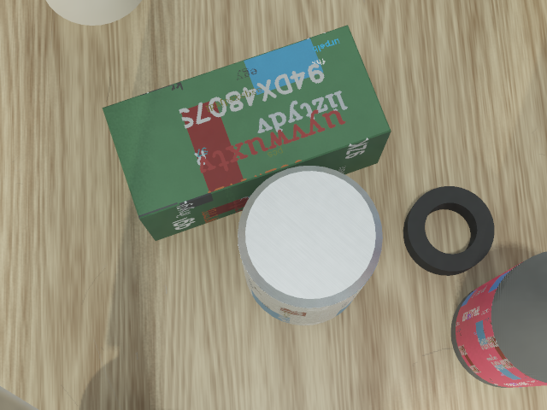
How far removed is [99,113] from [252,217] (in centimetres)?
17.7

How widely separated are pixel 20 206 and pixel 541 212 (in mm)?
332

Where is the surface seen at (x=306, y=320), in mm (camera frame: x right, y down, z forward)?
(19, 67, 508)

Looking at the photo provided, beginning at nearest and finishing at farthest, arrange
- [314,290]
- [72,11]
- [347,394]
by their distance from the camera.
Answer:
[314,290]
[347,394]
[72,11]

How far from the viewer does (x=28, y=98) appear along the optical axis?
0.576 metres

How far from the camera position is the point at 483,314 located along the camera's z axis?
0.458 meters

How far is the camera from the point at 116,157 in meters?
0.567

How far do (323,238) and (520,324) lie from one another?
104 mm

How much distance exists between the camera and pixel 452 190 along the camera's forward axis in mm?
543

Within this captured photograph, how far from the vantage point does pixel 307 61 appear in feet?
1.666

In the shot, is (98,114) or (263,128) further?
(98,114)

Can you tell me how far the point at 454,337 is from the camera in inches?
20.95

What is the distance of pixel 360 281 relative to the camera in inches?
17.34

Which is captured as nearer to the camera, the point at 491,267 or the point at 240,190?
the point at 240,190

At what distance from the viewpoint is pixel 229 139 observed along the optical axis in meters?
0.497

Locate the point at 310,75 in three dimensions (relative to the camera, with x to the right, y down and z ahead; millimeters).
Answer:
(21, -75, 506)

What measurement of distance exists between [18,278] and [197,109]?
162 mm
